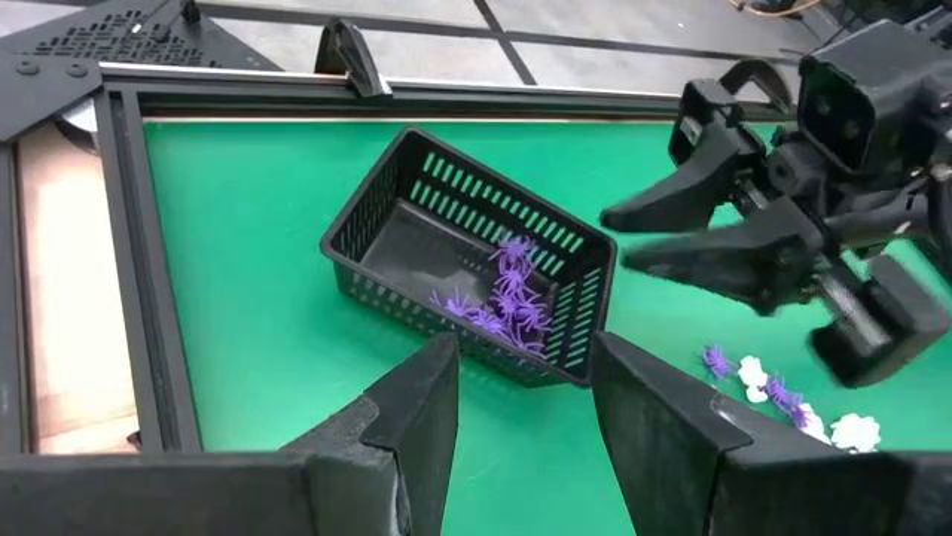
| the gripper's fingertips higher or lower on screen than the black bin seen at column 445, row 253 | lower |
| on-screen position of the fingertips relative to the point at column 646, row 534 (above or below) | above |
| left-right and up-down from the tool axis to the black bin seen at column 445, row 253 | left by 3.4 centimeters / down by 4.0 centimeters |
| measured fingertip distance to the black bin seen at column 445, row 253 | 21.1 centimeters |
